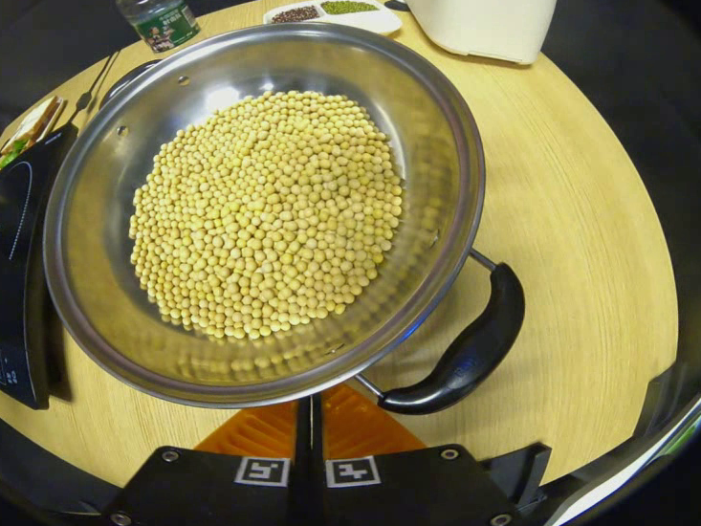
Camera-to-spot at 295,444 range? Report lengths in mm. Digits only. 82
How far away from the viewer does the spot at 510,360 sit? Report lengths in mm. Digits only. 160
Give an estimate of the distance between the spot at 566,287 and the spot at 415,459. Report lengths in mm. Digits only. 163
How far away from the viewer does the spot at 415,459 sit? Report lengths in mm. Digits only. 65
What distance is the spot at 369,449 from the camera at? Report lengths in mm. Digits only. 80
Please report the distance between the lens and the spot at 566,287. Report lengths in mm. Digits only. 167
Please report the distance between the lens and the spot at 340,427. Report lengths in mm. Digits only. 93
